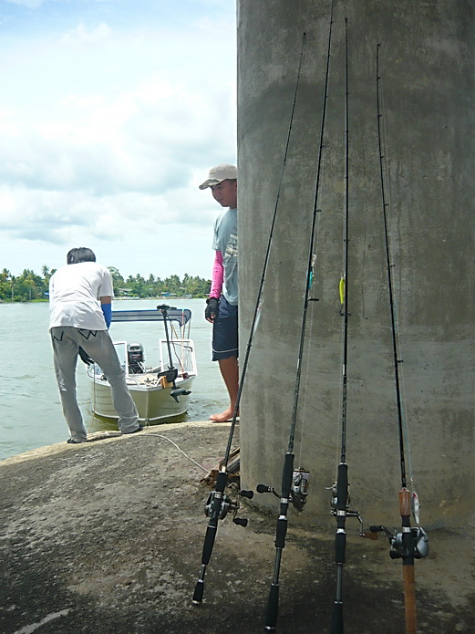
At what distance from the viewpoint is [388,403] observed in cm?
296

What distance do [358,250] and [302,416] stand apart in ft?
2.98

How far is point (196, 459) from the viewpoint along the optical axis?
4293mm

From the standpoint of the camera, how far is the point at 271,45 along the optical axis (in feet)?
10.6

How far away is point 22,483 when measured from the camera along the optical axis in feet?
13.4

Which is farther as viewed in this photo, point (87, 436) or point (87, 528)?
point (87, 436)

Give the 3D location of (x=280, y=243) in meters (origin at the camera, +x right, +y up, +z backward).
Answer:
(0.23, 0.40, -3.20)

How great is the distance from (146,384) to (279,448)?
31.3 ft

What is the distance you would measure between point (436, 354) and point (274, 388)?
0.86 m

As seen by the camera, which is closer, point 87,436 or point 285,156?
point 285,156

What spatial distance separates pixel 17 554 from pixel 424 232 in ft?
8.57

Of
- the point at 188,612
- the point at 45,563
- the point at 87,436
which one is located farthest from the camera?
the point at 87,436

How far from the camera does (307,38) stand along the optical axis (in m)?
3.08

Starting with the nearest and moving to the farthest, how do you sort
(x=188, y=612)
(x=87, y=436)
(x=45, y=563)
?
(x=188, y=612), (x=45, y=563), (x=87, y=436)

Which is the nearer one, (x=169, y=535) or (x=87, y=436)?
(x=169, y=535)

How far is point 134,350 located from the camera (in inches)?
552

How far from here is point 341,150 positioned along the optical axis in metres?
3.01

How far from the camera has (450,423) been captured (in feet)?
9.91

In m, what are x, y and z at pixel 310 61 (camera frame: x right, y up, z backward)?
(0.38, 1.33, -3.09)

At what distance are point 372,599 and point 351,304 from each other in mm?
1342

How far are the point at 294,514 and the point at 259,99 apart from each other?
2.29 meters

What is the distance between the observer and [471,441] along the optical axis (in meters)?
3.09

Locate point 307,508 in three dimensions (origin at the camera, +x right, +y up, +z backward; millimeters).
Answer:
(370, -1009, -3121)
